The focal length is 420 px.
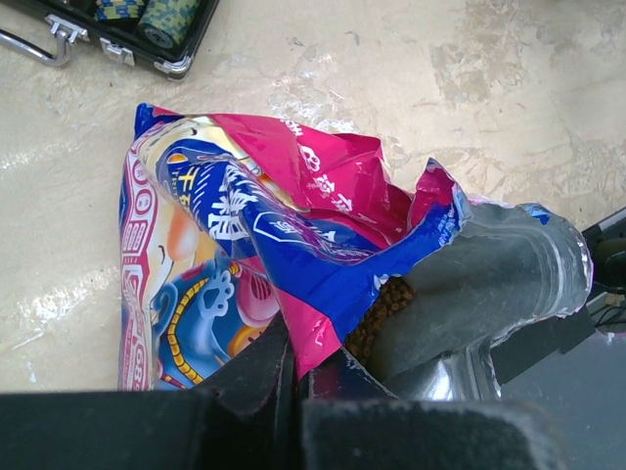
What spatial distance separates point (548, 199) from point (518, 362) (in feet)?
0.710

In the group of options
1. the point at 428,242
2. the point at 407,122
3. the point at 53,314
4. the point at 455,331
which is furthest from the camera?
the point at 407,122

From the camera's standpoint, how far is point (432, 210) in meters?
0.129

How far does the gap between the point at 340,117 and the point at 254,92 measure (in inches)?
3.84

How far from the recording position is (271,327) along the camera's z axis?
114mm

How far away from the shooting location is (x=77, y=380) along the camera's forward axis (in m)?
0.379

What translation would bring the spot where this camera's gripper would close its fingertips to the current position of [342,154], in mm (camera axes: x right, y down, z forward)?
(21, -73, 102)

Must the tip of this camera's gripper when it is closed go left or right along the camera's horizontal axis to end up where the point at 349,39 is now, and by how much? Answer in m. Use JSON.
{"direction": "right", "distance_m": 0.045}

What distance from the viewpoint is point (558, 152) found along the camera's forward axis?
0.556 metres

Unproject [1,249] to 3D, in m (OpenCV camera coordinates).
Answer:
(-0.271, 0.012, 0.372)

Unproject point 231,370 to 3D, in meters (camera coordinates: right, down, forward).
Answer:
(-0.017, 0.028, 0.087)

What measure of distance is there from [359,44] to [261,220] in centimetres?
42.6

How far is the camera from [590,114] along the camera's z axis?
1.894 ft

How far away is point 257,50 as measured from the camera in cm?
45.2

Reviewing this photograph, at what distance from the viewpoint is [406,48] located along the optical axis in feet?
1.651

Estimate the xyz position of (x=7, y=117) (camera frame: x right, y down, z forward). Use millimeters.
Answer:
(-273, -104, 382)

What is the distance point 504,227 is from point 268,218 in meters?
0.161

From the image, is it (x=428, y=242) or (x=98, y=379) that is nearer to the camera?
(x=428, y=242)

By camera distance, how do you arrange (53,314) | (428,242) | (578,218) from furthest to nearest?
(578,218) > (53,314) > (428,242)

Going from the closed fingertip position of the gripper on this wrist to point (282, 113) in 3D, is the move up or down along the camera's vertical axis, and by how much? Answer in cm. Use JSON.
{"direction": "up", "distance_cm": 15.6}

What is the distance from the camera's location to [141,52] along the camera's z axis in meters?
0.381

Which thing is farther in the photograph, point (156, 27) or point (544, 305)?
point (156, 27)

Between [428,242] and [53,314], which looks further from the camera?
[53,314]

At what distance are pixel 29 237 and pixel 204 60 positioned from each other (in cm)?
23.6

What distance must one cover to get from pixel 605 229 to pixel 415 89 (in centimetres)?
33.4

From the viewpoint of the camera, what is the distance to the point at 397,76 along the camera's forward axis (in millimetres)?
496

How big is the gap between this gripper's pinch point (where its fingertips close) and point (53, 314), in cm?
32.7
